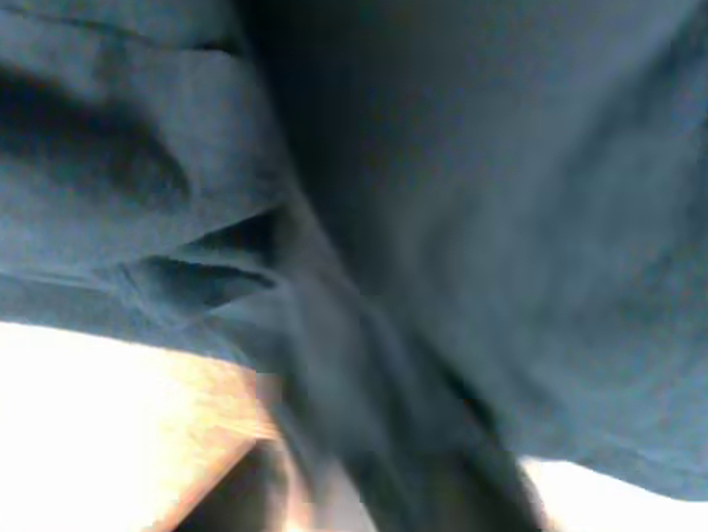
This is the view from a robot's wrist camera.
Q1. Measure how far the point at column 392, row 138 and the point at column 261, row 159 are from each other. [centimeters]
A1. Just about 3.8 cm.

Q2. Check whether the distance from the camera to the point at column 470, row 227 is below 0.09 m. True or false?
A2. false

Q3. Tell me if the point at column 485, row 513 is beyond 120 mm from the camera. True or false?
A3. false

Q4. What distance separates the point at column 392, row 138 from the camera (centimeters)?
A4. Somewhere near 14.5 cm.

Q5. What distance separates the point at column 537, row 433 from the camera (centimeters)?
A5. It's roughly 20.1 cm from the lens.

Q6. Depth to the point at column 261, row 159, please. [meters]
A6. I'd say 0.152 m.

